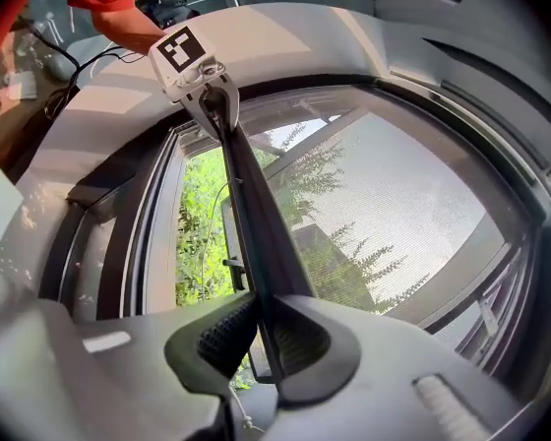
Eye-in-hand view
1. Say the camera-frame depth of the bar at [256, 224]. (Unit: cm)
approx. 12.9 cm
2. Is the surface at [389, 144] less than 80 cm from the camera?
yes
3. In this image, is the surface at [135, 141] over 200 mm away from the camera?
yes
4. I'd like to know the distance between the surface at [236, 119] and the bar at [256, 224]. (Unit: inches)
approx. 8.7 in
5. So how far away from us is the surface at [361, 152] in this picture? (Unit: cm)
approx. 44.2 cm
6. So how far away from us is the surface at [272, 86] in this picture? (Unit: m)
approx. 0.357 m
